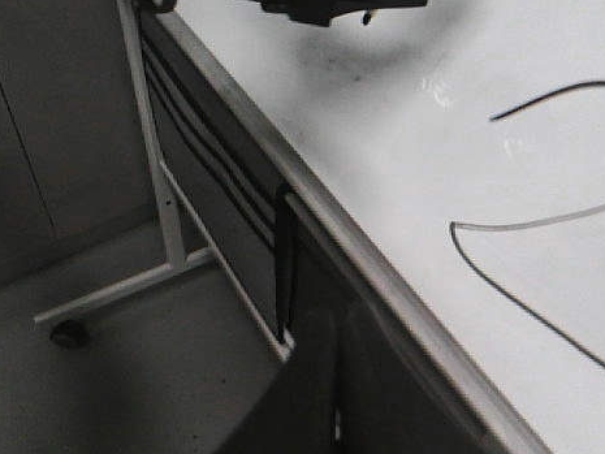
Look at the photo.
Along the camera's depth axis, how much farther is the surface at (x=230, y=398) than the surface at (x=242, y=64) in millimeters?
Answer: 710 mm
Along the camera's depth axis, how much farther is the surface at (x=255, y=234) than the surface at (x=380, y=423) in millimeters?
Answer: 649 mm
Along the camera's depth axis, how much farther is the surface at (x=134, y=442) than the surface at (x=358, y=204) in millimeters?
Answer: 780 mm
